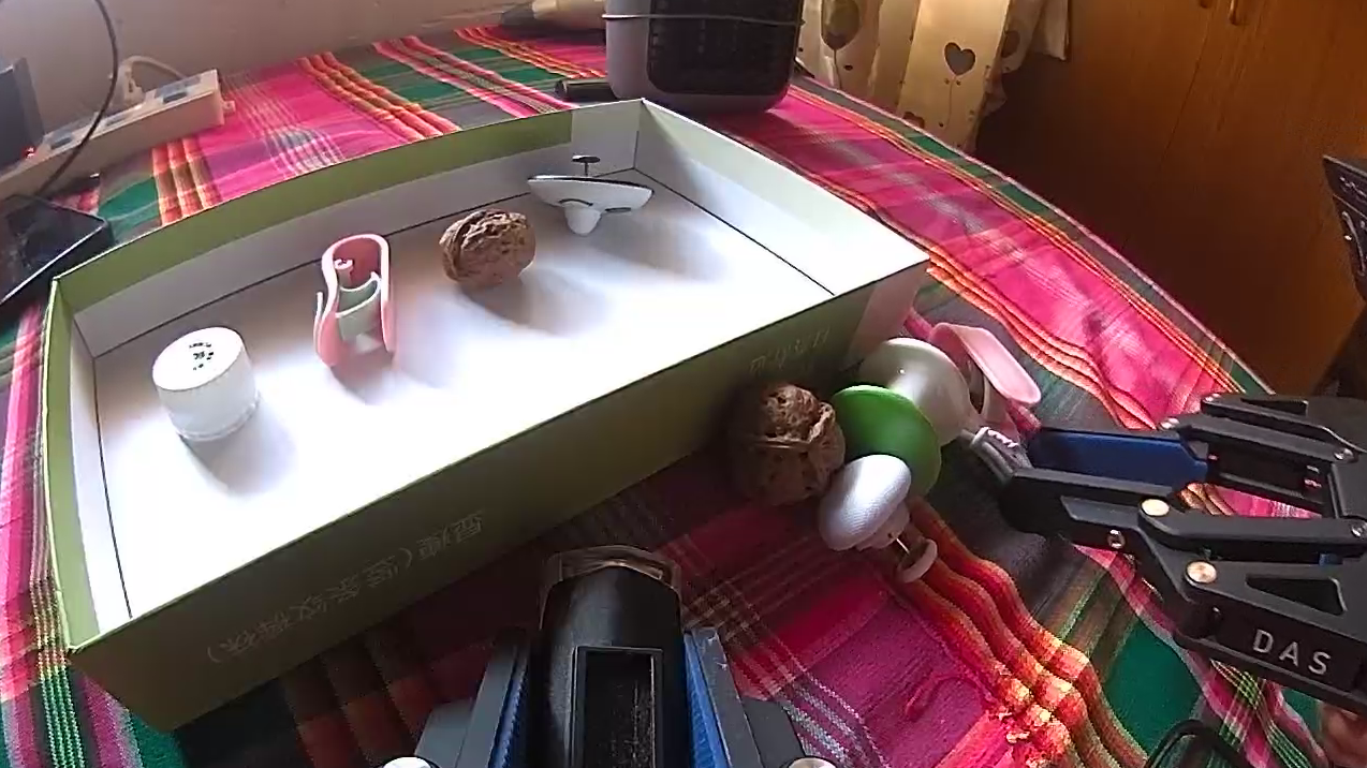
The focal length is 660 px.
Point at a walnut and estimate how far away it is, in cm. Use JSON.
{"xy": [483, 249], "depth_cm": 18.8}
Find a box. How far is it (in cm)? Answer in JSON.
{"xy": [256, 569], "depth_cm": 9.5}
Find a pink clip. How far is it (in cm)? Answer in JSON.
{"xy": [357, 307], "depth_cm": 17.2}
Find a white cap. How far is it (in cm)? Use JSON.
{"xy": [203, 380], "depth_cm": 14.3}
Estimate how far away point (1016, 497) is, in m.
0.157
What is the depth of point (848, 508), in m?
0.139
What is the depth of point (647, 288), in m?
0.213
